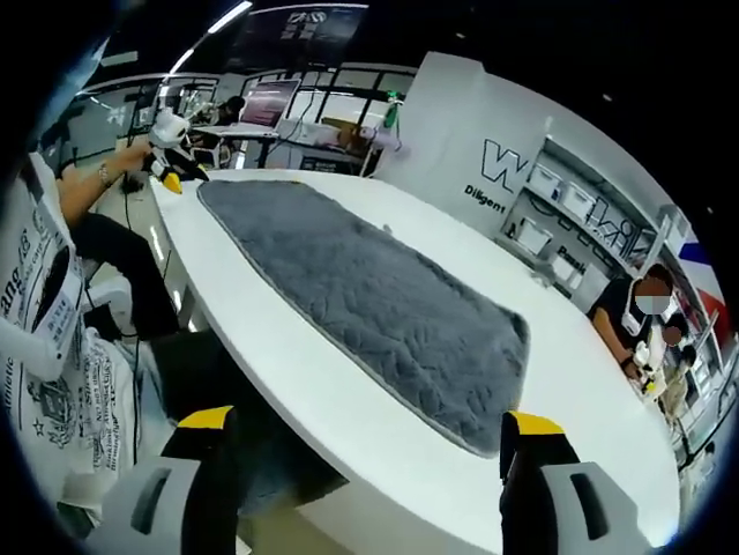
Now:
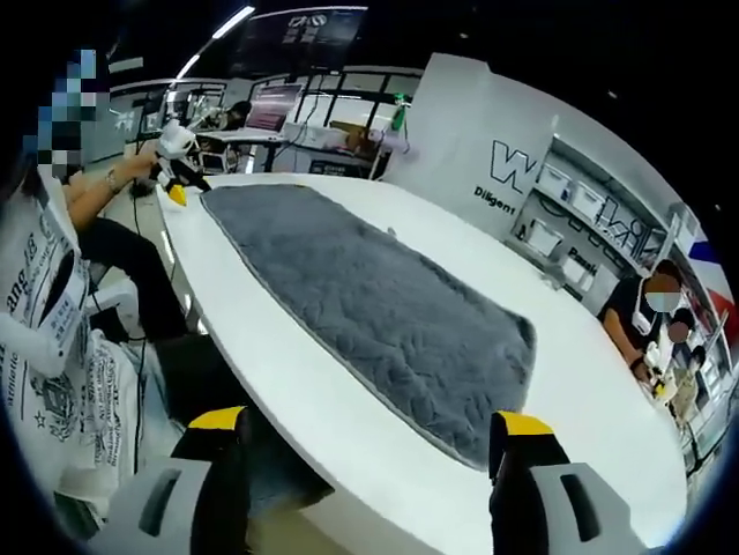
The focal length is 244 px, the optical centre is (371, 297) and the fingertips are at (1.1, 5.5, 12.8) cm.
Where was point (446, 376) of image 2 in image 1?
[448, 369]
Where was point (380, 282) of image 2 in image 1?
[380, 279]
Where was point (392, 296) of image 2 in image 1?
[392, 293]
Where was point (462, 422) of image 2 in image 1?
[465, 412]
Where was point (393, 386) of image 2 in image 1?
[401, 379]
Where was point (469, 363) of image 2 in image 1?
[468, 357]
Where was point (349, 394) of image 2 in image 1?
[357, 387]
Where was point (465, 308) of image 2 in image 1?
[462, 304]
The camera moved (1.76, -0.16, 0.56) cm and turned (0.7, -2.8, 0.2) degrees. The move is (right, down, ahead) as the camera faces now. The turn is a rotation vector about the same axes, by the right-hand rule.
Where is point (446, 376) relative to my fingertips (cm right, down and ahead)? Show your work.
In image 1: (448, 369)
Lens distortion: small
Without the rotation = (448, 369) rotated by (-0.7, 2.8, -0.2) degrees = (462, 373)
Disparity in x = 462 − 446 = 16 px
Pixels from centre = 462 − 371 = 91 px
Depth = (focal length × move right − pixels from centre × move ahead) / disparity = (244 × 1.76 − 91 × 0.56) / 16 = (429.44 − 50.96) / 16 = 378.48 / 16 = 23.7 cm
Right of the camera ≈ 7.8 cm
Down from the camera ≈ 8.2 cm
Offset = (right, down, depth) − fingertips = (7.8, 8.2, 23.7) − (1.1, 5.5, 12.8) = (6.7, 2.7, 10.9) cm
Between the fingers? no
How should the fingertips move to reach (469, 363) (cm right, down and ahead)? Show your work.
In image 1: (468, 357)
Lens distortion: small
Without the rotation = (468, 357) rotated by (-0.7, 2.8, -0.2) degrees = (483, 361)
Disparity in x = 483 − 469 = 14 px
Pixels from centre = 483 − 371 = 112 px
Depth = (focal length × move right − pixels from centre × move ahead) / disparity = (244 × 1.76 − 112 × 0.56) / 14 = (429.44 − 62.72) / 14 = 366.72 / 14 = 26.2 cm
Right of the camera ≈ 11.5 cm
Down from the camera ≈ 7.7 cm
Offset = (right, down, depth) − fingertips = (11.5, 7.7, 26.2) − (1.1, 5.5, 12.8) = (10.4, 2.2, 13.4) cm
Between the fingers? no
